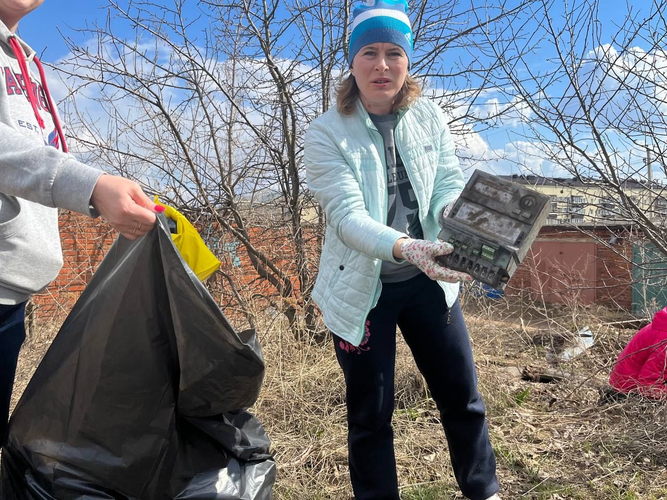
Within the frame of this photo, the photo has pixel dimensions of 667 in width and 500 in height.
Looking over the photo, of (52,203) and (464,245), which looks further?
(464,245)

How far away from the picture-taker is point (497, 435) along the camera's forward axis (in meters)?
3.04

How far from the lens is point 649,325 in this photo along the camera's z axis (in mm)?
3416

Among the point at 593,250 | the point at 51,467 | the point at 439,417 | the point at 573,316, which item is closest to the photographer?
the point at 51,467

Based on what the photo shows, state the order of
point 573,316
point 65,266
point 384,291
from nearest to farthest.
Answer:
point 384,291
point 573,316
point 65,266

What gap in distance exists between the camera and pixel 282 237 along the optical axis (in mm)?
4738

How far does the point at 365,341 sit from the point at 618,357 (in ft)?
8.36

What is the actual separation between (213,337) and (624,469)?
2.44m

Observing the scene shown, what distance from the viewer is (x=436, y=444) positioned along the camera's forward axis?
9.57 feet

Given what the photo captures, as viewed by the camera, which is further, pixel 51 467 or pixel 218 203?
pixel 218 203

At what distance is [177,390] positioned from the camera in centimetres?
149

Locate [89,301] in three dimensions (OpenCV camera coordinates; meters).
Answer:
(-0.72, 0.15, 1.48)

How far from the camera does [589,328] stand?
464cm

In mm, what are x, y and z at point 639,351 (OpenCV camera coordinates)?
(1921, 637, 3127)

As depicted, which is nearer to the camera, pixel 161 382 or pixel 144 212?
pixel 144 212

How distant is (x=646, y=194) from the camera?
147 inches

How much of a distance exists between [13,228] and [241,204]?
3474mm

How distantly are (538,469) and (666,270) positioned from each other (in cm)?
191

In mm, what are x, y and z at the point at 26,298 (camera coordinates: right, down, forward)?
(-866, 136, 1402)

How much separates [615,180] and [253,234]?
10.2 feet

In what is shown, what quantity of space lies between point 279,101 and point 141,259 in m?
3.41

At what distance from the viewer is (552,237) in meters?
15.9

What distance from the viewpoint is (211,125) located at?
463 cm
